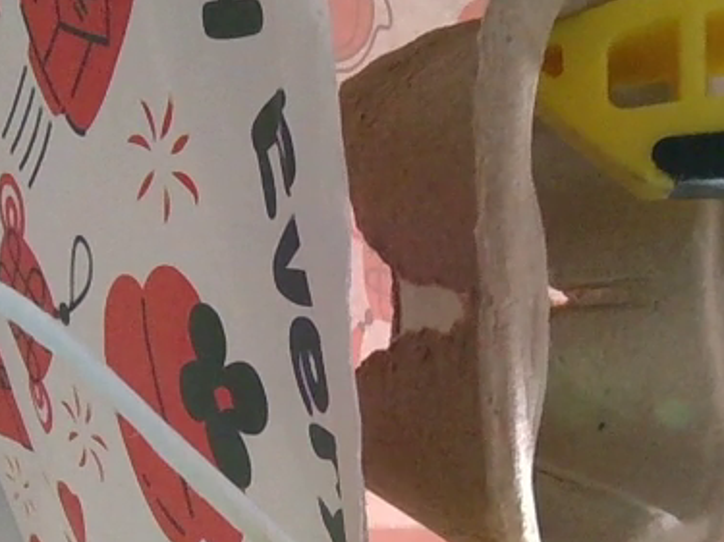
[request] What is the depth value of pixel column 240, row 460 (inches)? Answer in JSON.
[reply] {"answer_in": 5}
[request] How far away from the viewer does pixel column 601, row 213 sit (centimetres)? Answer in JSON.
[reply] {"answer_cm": 15}
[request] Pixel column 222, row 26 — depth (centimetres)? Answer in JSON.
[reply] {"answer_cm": 10}
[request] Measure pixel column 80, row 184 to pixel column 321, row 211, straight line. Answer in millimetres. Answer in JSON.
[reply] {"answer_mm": 78}
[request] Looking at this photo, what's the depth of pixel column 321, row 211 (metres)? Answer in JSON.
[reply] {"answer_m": 0.09}
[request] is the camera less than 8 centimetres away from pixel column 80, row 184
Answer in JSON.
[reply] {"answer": false}
